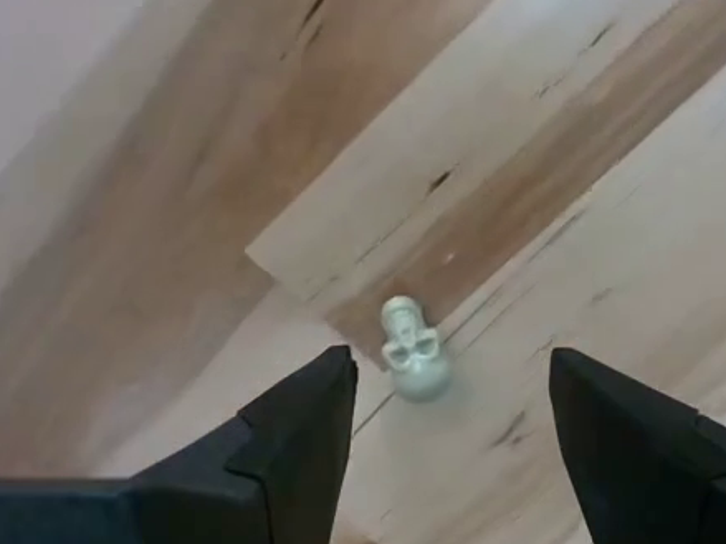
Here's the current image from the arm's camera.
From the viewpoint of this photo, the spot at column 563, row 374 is 9.1 cm away.
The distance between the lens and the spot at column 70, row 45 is 10.1 cm.
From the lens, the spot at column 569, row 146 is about 11.1 cm away.
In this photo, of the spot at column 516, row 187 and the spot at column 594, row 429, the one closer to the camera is the spot at column 594, row 429.
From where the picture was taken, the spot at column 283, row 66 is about 10.3 cm away.
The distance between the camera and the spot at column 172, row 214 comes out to 11.2 cm.
